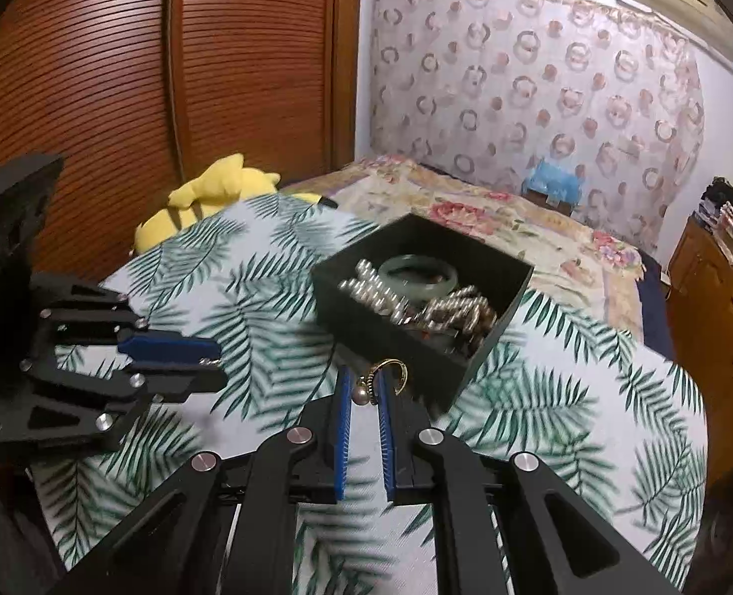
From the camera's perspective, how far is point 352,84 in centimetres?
190.0

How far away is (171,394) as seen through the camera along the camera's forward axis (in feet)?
0.387

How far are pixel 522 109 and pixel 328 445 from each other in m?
2.088

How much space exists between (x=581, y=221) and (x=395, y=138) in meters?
1.439

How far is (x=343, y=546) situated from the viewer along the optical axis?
0.128 metres

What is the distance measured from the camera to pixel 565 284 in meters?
0.781

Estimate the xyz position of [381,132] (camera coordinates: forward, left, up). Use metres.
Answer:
(2.114, -0.114, 1.259)

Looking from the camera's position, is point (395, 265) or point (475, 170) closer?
point (395, 265)

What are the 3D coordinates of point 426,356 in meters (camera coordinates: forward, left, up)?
(0.174, -0.035, -0.034)

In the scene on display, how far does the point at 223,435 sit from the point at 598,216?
2.140 metres

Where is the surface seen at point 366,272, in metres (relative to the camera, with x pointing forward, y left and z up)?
(0.245, 0.000, 0.020)

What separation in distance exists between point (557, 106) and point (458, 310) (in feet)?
6.365

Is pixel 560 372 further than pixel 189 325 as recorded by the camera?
No

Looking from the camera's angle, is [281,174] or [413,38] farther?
[413,38]

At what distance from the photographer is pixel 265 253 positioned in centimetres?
33.4

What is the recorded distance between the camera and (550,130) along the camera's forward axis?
1.445 metres

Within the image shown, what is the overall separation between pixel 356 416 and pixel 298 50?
1.292 meters

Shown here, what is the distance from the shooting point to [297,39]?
86.5 centimetres

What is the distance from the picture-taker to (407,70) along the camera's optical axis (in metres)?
1.701

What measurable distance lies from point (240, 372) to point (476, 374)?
17.9 centimetres

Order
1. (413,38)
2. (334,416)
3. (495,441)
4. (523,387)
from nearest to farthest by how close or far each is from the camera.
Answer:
1. (334,416)
2. (495,441)
3. (523,387)
4. (413,38)

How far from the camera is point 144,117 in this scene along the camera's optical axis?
24.21 inches

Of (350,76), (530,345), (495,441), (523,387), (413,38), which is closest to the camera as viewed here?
(495,441)
